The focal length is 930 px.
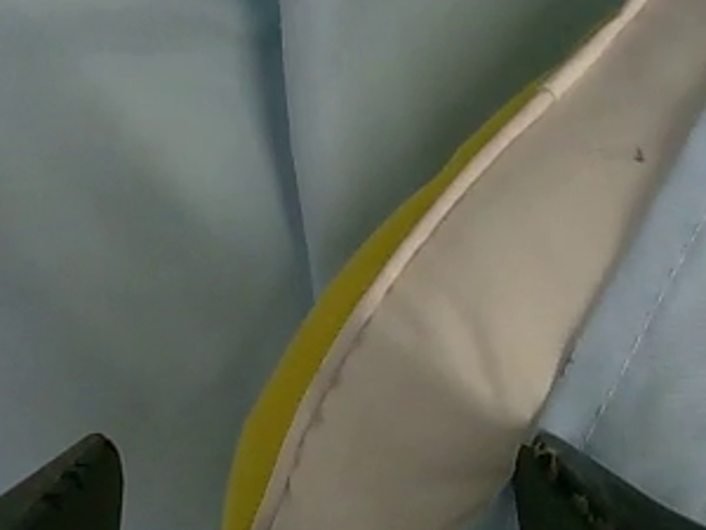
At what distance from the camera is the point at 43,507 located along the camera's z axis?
10.8cm

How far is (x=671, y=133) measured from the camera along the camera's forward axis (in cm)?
16.3

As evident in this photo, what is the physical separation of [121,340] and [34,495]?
92mm

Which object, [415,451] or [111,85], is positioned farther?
[111,85]

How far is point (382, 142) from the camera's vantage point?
0.203 m

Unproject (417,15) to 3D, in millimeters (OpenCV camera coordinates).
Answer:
(14, -55, 208)

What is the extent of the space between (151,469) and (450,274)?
0.296 ft

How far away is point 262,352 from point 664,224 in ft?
0.302

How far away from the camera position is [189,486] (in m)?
0.203

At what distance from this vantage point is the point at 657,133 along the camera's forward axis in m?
0.162

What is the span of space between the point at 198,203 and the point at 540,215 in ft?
0.276

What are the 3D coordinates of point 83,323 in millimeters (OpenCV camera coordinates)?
(-59, 13, 202)

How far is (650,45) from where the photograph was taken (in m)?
0.165

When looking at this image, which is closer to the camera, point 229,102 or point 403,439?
point 403,439

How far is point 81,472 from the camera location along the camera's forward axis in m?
0.124

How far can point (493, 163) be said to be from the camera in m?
0.156

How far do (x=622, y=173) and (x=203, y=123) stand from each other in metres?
0.095

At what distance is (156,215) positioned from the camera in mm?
206

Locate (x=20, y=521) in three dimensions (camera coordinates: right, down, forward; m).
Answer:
(-0.038, 0.029, 0.102)

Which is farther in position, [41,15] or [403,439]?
[41,15]
